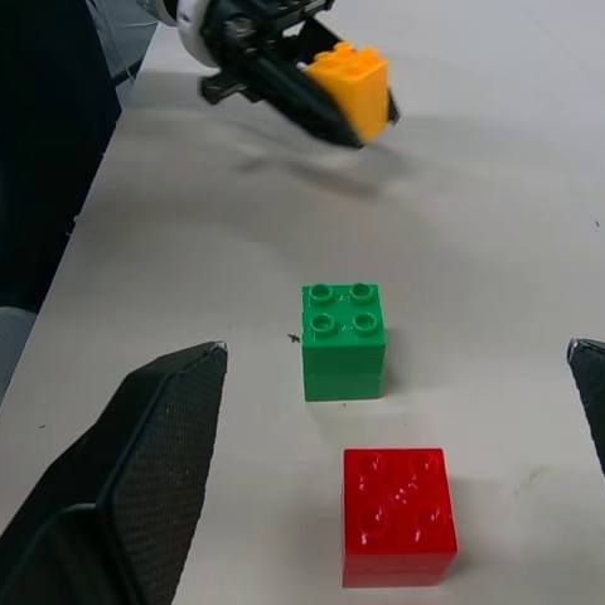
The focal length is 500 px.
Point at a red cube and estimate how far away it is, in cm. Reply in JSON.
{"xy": [398, 516], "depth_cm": 13.8}
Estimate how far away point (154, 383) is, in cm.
7.4
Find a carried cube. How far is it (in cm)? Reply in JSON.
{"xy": [349, 91], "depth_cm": 26.5}
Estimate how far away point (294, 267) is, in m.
0.245
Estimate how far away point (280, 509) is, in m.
0.167
